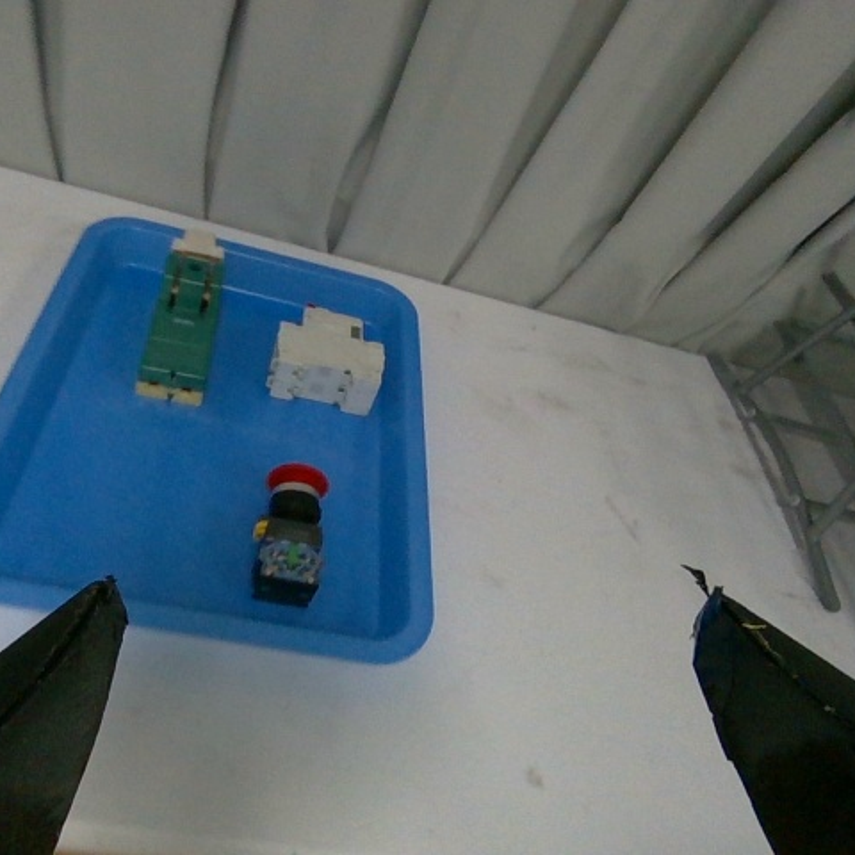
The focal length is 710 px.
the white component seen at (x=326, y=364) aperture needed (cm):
7.6
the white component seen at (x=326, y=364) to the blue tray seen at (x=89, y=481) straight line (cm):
17.4
